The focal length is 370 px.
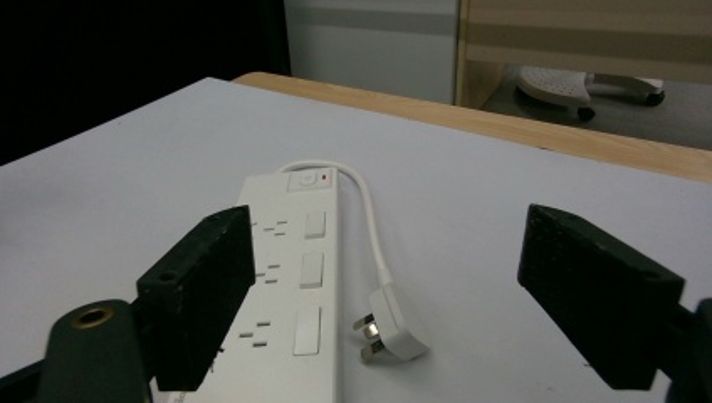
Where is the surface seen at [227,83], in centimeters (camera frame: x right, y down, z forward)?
(-21.4, -19.8, 61.0)

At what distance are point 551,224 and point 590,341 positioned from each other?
1.05 inches

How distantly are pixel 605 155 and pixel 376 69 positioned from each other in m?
1.337

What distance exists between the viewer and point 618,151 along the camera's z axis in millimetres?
372

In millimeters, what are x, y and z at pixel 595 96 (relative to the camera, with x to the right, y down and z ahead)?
(1147, -501, 1733)

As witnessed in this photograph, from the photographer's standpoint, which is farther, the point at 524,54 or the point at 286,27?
the point at 286,27

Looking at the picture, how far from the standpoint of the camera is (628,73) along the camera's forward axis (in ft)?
3.975

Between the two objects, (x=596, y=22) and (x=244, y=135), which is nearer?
(x=244, y=135)

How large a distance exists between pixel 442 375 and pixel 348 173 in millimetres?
205

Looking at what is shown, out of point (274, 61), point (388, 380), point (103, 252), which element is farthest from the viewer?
point (274, 61)

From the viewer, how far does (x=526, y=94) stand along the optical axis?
1.793 m

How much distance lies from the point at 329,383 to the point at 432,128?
0.311m

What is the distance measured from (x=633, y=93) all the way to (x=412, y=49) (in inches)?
43.54

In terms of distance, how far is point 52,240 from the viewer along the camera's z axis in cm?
32.8

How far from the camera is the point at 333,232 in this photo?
264 millimetres

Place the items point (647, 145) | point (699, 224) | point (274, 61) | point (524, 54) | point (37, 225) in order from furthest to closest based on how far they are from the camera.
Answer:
point (274, 61)
point (524, 54)
point (647, 145)
point (37, 225)
point (699, 224)

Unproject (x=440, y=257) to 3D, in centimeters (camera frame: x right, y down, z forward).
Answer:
(6.3, 4.2, 26.8)

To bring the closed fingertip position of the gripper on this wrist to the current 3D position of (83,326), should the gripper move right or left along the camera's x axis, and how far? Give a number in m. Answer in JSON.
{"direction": "left", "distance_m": 0.052}

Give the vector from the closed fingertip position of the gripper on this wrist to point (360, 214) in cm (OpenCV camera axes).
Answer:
(-0.5, 0.5, 20.2)

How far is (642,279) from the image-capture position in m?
0.064

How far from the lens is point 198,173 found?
15.50 inches

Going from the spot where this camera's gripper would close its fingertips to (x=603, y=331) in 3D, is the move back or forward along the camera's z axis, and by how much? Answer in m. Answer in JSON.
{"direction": "back", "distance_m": 0.039}

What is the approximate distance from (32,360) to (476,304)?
0.943 feet

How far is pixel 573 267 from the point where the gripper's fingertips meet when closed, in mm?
51

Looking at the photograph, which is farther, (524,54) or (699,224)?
(524,54)

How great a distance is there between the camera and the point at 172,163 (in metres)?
0.417

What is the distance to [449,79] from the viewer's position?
1.481 m
